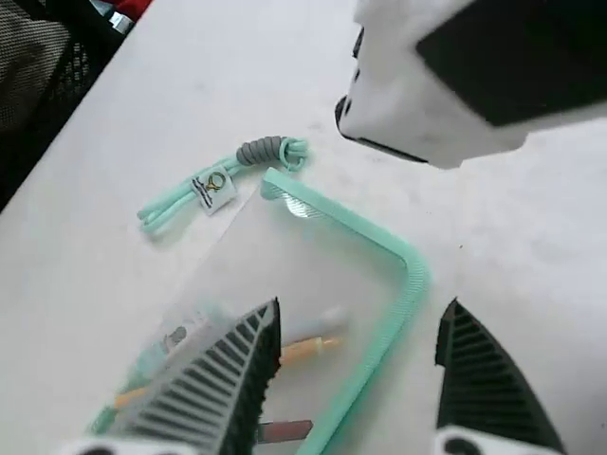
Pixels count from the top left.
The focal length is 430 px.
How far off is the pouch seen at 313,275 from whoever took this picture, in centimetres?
28.0
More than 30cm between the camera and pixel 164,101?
Yes.
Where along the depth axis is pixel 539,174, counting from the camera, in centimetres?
24.8
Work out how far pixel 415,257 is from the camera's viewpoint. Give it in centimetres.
25.6
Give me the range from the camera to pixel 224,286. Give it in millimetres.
302
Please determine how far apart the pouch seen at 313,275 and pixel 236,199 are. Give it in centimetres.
9.2
